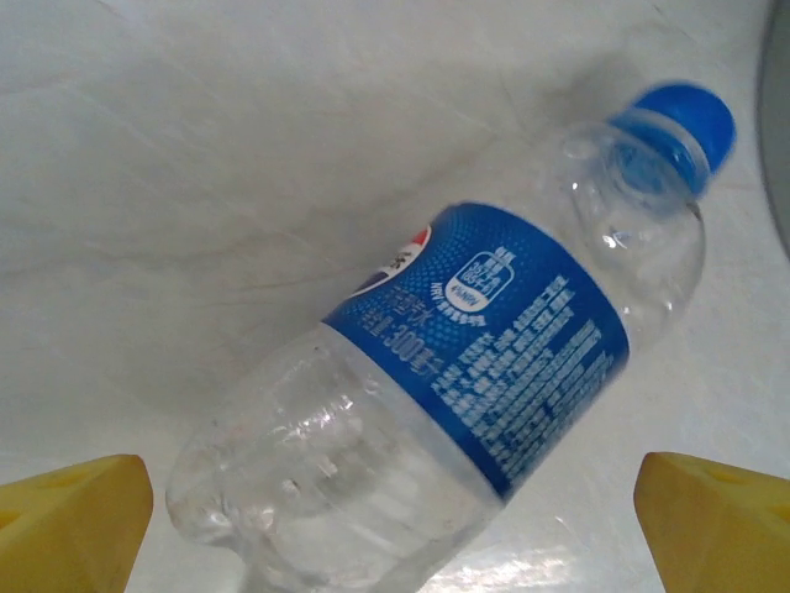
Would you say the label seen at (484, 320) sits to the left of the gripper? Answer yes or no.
no

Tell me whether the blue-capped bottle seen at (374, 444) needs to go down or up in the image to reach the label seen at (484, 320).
up

